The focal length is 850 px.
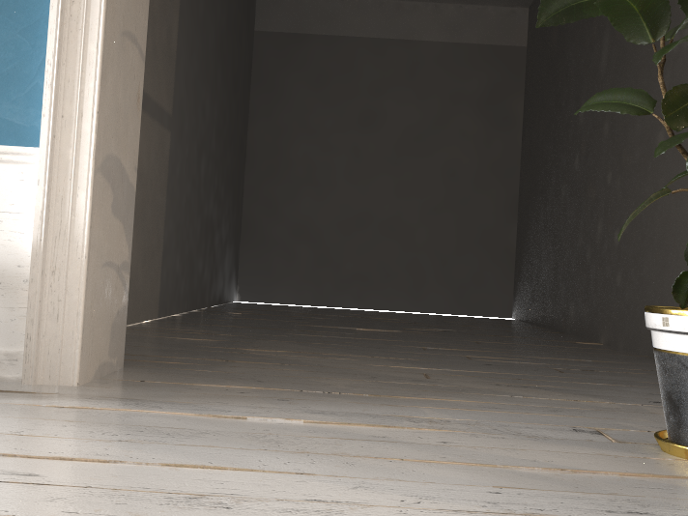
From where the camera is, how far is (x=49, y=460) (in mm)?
1368

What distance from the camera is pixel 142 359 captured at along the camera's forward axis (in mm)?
2820

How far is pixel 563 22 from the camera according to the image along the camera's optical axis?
211 cm

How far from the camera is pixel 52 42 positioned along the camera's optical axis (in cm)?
215

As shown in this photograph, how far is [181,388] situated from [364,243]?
6.01m

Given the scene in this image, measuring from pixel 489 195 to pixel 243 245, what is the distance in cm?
240

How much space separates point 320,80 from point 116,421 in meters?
6.82

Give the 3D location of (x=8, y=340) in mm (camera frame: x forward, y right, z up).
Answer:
(2185, -854, -210)

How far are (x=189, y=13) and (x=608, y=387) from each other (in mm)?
3601

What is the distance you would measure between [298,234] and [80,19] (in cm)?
604

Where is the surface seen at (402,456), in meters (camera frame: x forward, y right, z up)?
(1.55, 0.11, -0.36)

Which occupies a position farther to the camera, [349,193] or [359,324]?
[349,193]

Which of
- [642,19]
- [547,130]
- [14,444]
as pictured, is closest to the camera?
[14,444]

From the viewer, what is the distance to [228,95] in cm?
694

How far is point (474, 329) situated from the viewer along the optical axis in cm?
581

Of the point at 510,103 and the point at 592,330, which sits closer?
the point at 592,330

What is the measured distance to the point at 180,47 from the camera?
16.6 ft

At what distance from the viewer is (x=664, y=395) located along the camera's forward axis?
5.75 feet

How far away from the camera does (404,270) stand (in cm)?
818

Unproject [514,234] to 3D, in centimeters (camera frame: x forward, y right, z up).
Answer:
(817, 163, 23)

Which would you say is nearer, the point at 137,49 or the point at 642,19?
the point at 642,19

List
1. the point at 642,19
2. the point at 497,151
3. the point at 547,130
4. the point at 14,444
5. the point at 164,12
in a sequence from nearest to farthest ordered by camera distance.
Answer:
the point at 14,444 < the point at 642,19 < the point at 164,12 < the point at 547,130 < the point at 497,151

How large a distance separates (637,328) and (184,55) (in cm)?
306
